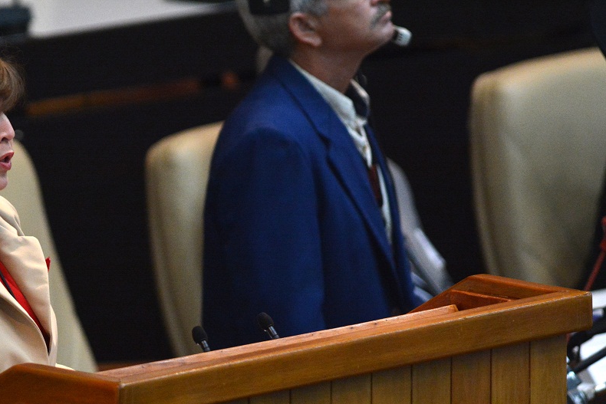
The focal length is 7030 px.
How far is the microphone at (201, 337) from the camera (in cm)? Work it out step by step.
Opposite edges: (195, 325), (206, 352)
True size across the view ≈ 4.7 cm
Size in the image = √((206 − 195)² + (352 − 325)²) = 29 px
Depth = focal length × true size / size in the image = 7030 × 4.7 / 29 = 1139.3 cm
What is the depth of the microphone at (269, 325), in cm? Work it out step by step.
Opposite edges: (261, 312), (272, 339)
True size across the view ≈ 4.9 cm
Size in the image = √((272 − 261)² + (339 − 312)²) = 29 px
Depth = focal length × true size / size in the image = 7030 × 4.9 / 29 = 1187.8 cm
